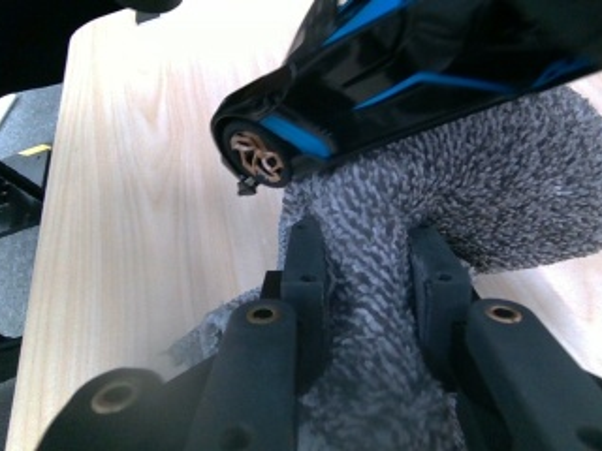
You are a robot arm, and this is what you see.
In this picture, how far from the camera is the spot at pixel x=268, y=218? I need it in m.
approximately 0.209 metres
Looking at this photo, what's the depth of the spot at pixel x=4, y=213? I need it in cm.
approximately 127.3 centimetres
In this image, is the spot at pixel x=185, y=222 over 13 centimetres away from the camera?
yes
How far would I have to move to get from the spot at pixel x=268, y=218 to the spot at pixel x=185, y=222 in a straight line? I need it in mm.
approximately 46 millimetres
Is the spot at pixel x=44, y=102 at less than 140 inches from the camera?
yes
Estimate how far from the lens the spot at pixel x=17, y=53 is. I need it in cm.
approximately 123.6 centimetres
